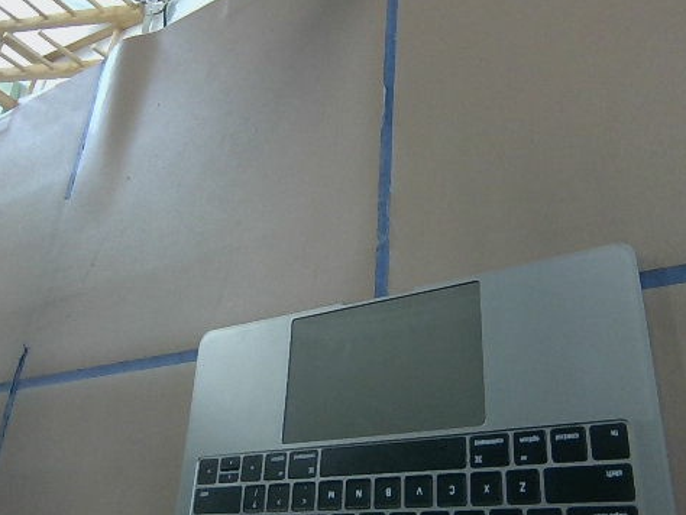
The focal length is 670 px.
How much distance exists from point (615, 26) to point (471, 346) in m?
0.22

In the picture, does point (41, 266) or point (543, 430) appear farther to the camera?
point (41, 266)

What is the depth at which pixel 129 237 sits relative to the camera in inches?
24.76

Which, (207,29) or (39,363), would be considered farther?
(207,29)

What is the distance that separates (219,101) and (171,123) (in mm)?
64

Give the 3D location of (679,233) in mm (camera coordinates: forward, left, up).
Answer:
(345, -173, 12)

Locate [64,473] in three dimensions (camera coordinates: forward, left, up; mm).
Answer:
(537, 226, -176)

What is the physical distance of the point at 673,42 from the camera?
1.297ft

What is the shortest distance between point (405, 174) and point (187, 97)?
30.5 cm

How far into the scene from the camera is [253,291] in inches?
19.86

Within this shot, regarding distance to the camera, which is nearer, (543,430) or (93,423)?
(543,430)

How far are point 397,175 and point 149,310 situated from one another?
9.64 inches

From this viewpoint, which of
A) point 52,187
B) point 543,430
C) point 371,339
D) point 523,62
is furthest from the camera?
point 52,187

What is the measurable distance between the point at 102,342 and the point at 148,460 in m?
0.14

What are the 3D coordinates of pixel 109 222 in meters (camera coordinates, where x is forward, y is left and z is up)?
(0.661, 0.230, 0.035)

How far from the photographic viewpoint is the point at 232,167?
0.59 m

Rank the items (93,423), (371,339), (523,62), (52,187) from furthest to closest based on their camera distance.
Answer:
(52,187)
(93,423)
(523,62)
(371,339)

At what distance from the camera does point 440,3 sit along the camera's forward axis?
523 mm

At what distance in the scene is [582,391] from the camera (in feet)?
1.09

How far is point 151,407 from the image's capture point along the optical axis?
51.4 centimetres

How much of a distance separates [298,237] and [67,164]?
392 millimetres

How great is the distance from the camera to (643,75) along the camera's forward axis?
39.7 centimetres

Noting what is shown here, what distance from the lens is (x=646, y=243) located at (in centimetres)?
35.2
